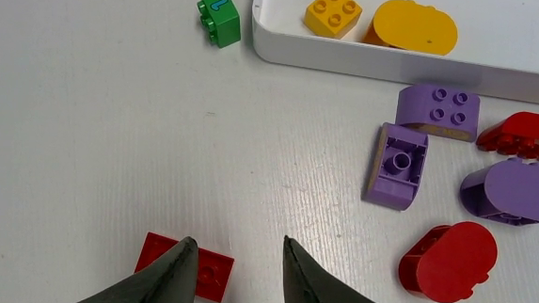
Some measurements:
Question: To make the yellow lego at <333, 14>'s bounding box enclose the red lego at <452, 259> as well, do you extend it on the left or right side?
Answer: right

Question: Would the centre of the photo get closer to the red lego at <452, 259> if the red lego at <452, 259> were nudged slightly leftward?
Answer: yes

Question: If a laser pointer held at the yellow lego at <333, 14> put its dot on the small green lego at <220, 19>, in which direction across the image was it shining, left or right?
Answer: left

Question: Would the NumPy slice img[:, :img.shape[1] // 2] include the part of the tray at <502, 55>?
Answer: no

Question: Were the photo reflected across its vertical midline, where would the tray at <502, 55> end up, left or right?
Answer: left

